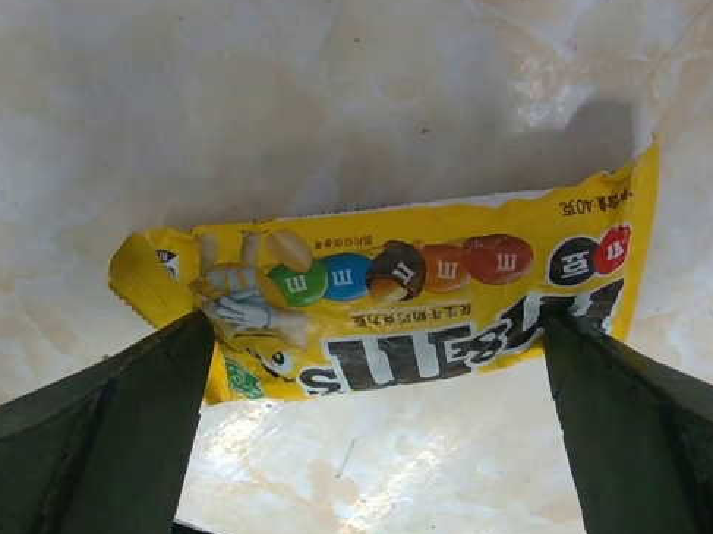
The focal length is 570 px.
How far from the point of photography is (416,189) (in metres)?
0.136

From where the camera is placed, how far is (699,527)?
0.249 ft

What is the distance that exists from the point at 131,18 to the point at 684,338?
168mm

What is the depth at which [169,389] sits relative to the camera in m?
0.122

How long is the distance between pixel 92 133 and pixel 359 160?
59 mm

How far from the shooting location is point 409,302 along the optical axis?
12.2cm

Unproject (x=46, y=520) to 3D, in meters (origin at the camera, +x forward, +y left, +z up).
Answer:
(0.079, 0.042, -0.034)

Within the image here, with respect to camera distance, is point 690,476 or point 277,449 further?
point 277,449

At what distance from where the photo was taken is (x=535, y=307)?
0.128 metres

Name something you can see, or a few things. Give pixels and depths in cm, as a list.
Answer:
- yellow packet [396,293]: 12.1 cm

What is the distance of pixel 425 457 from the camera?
190 millimetres

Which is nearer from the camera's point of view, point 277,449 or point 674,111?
point 674,111

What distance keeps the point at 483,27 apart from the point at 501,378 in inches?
4.00

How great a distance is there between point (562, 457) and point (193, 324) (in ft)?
0.437

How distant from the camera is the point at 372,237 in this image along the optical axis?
11.9 centimetres

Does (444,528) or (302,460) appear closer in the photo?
(302,460)

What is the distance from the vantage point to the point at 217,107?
0.405ft

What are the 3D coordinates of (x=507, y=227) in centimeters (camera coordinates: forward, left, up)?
(11.8, -3.1, 0.8)
